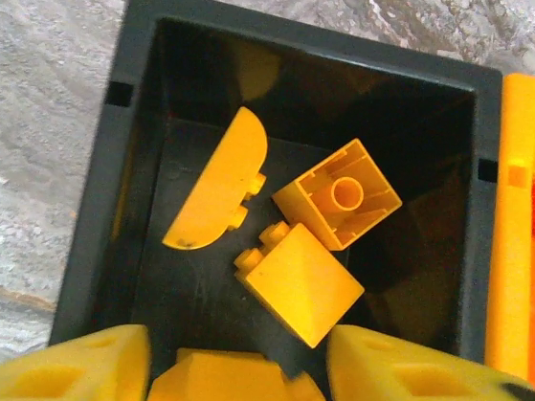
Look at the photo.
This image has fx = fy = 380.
Operator: On which side of the gripper's jaws does the orange lego seen at x=342, y=195 appear in the photo, left or right?
Robot: Right.
Operator: Image question: is the black bin seen at x=195, y=58 up or down from the orange lego seen at x=342, y=195?
Robot: Up.
Operator: State whether the orange lego seen at x=342, y=195 lies to the right or left of the black bin seen at x=195, y=58 as seen in the image.
Robot: Right.
